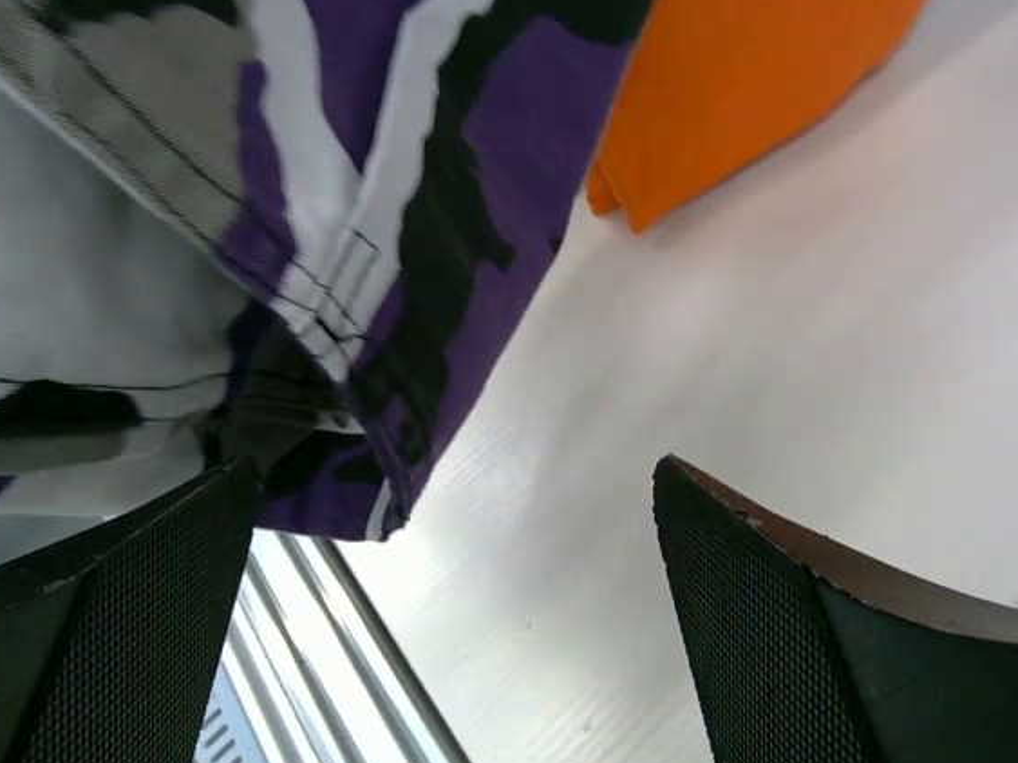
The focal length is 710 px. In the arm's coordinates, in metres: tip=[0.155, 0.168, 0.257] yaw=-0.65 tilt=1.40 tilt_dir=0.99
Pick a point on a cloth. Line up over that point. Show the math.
Cloth: at (767, 26)
Where the gripper would land: (638, 647)
Error right in the picture: about 0.117 m
Error up in the picture: about 0.275 m
Picture right, in the arm's axes = (cos(yaw), sin(yaw)) = (cos(-0.65), sin(-0.65)) = (0.796, -0.605)
Picture up, in the arm's axes = (-sin(yaw), cos(yaw)) = (0.605, 0.796)
Move = error right * picture right + error up * picture up = 0.117 * (0.796, -0.605) + 0.275 * (0.605, 0.796) = (0.260, 0.148) m
Target = tip + move = (0.155, 0.168) + (0.260, 0.148) = (0.415, 0.316) m
Length of the move = sqrt(0.260^2 + 0.148^2) = 0.299 m
Lined up to begin with (within 0.02 m)? 0.299 >= 0.02, so no
